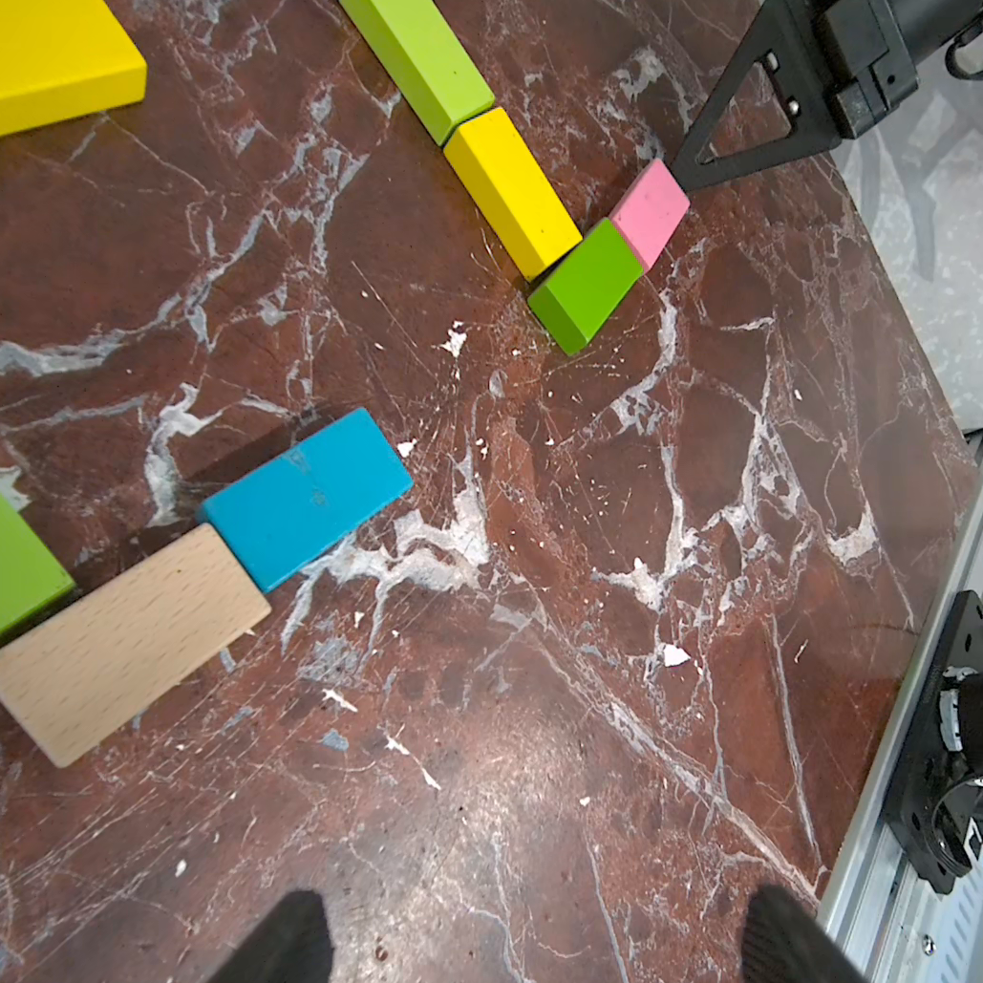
Q1. Quick one: depth of the plain wood block @ column 117, row 649 (inches)? No need to be exact. Return JSON.
A1. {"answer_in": 6}

Q2. please estimate depth for the blue block @ column 308, row 498
Measure in inches. No need to be exact. Return JSON.
A2. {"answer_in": 8}

Q3. How long would the blue block @ column 308, row 498 be if I held it up to a ruler (inches)? No need to be exact. Return JSON.
A3. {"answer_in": 2}

